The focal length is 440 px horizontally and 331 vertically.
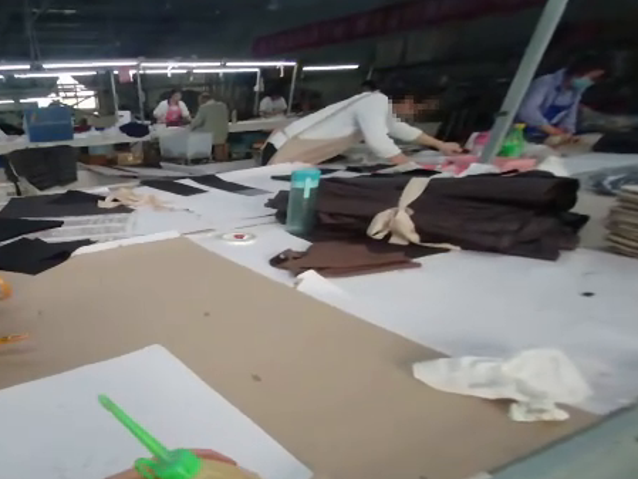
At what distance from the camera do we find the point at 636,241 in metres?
1.278

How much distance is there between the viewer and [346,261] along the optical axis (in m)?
1.069

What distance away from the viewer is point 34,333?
0.581m

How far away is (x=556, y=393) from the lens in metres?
0.631

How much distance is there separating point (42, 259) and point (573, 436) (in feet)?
3.106

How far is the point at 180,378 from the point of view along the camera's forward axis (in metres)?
0.517

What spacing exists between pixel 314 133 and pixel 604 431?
214.2cm

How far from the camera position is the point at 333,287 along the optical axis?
909mm

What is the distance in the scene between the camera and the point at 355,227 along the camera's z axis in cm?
128.6

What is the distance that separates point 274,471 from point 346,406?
152mm

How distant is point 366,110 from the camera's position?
2450 millimetres

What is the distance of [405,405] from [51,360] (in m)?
0.449

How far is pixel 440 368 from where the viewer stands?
0.631 m

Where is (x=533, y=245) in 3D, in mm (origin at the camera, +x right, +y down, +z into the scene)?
(433, 31, 1252)

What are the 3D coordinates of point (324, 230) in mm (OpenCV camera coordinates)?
(9, -31, 1295)

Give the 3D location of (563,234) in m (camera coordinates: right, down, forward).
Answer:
(0.494, 0.002, 1.282)
